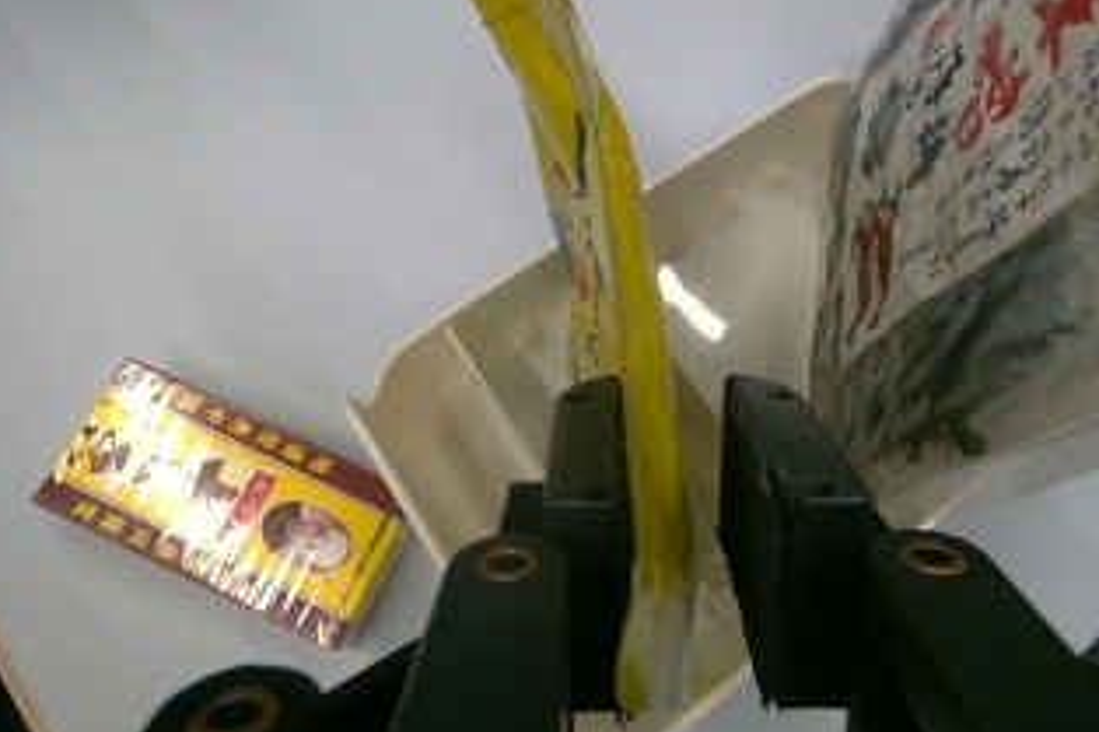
Q1. i wonder if the box at pixel (218, 495) is wider than 0.024 metres
Return a boolean.
A1. True

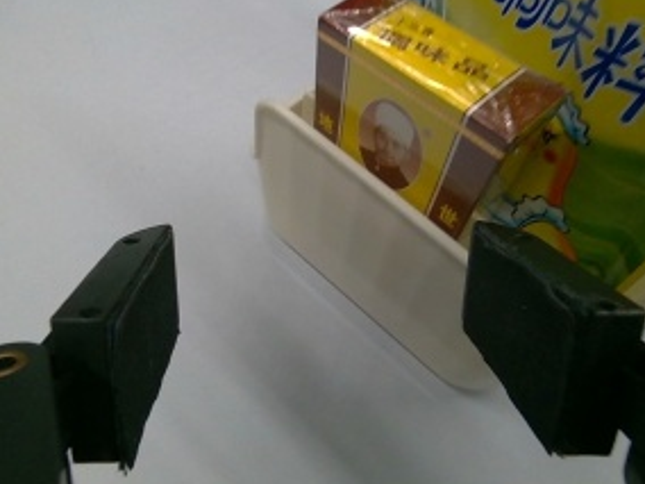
Q2. i wonder if the yellow seasoning box at pixel (430, 105) is wider than 0.038 metres
Return a boolean.
A2. True

